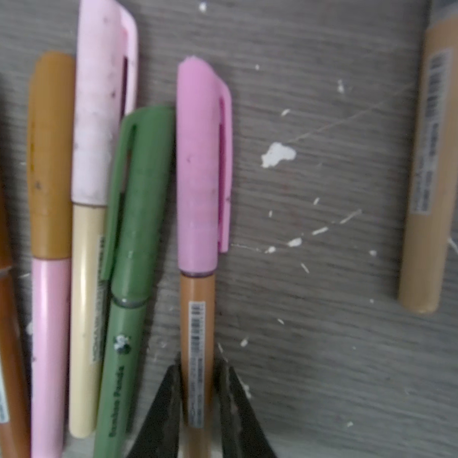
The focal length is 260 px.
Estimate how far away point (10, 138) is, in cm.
9.0
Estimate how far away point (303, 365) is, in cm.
9.4
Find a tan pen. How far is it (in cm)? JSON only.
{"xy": [457, 18], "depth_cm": 7.1}
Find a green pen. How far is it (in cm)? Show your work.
Position in the image: (149, 126)
Edge pixels: (101, 277), (152, 285)
Size in the image = sqrt((152 - 101)^2 + (285 - 277)^2) = 52 px
Physical size ≈ 1.6 cm
Depth = focal length * physical size / size in the image = 260 * 1.6 / 52 = 8.0 cm
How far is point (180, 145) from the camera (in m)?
0.073
